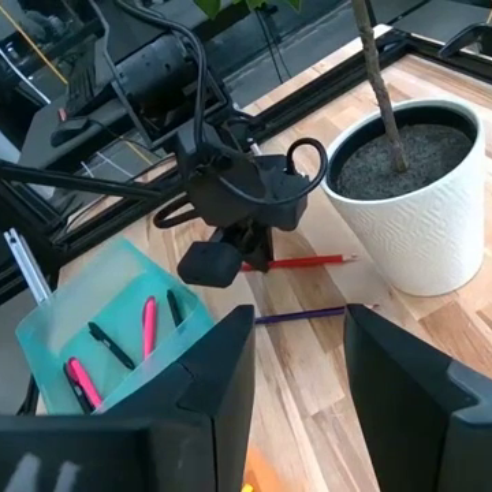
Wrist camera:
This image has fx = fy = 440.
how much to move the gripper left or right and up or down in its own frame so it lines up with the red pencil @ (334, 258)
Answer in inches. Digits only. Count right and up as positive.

+2.8, -5.3

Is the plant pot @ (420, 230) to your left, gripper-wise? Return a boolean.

False

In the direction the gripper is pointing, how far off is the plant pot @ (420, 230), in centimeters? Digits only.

22.4

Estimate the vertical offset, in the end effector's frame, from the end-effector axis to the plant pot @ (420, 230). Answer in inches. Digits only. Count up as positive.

-2.0

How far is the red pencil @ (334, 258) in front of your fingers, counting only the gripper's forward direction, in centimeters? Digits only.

37.0

